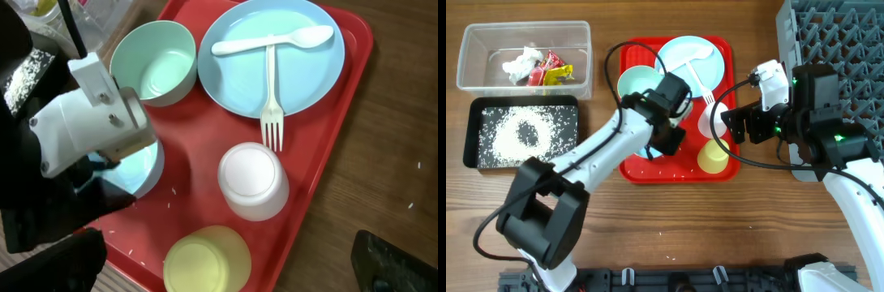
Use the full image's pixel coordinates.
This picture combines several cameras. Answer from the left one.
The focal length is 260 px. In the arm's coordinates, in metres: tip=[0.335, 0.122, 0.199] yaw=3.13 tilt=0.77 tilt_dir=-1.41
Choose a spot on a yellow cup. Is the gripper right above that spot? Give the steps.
Yellow cup: at (206, 259)
Spot straight below the gripper: (257, 237)
Gap right in the picture ≈ -0.037 m
Gap up in the picture ≈ -0.016 m
Picture right, in the arm's axes = (cos(yaw), sin(yaw)) = (cos(3.13), sin(3.13)) = (-1.000, 0.012)
Picture up, in the arm's axes = (-sin(yaw), cos(yaw)) = (-0.012, -1.000)
Move = gap right · picture right + gap up · picture up = -0.037 · (-1.000, 0.012) + (-0.016) · (-0.012, -1.000) = (0.037, 0.016) m
Goal = tip + move = (0.335, 0.122) + (0.037, 0.016) = (0.372, 0.138) m
Length of the move = √(0.037² + 0.016²) = 0.040 m
Lined up (within 0.02 m)? 0.040 ≥ 0.02, so no
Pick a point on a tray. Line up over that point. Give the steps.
Tray: at (320, 134)
Spot straight below the gripper: (257, 237)
Gap right in the picture ≈ 0.077 m
Gap up in the picture ≈ 0.117 m
Picture right, in the arm's axes = (cos(yaw), sin(yaw)) = (cos(3.13), sin(3.13)) = (-1.000, 0.012)
Picture up, in the arm's axes = (-sin(yaw), cos(yaw)) = (-0.012, -1.000)
Move = gap right · picture right + gap up · picture up = 0.077 · (-1.000, 0.012) + 0.117 · (-0.012, -1.000) = (-0.078, -0.116) m
Goal = tip + move = (0.335, 0.122) + (-0.078, -0.116) = (0.257, 0.006) m
Length of the move = √((-0.078)² + (-0.116)²) = 0.140 m
Already lined up (within 0.02 m)? 0.140 ≥ 0.02, so no
